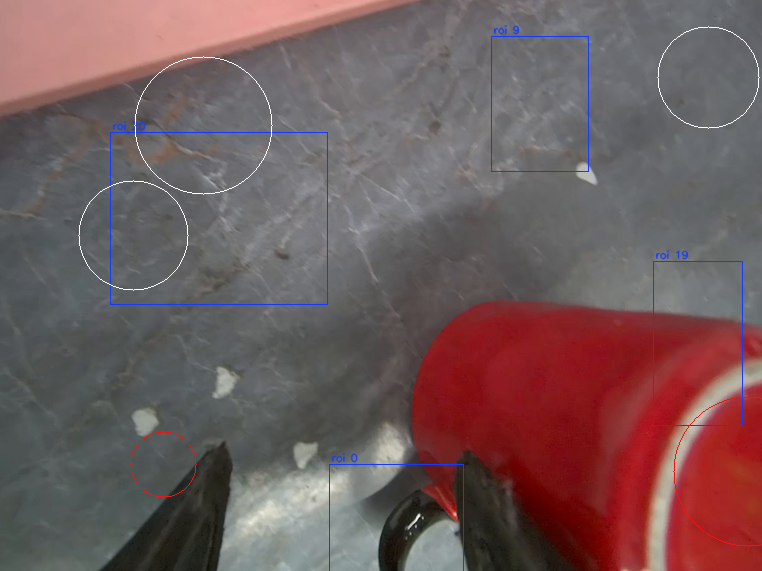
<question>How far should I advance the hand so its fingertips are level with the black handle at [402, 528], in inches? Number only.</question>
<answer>0.5</answer>
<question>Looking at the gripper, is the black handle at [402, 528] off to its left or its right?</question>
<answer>right</answer>
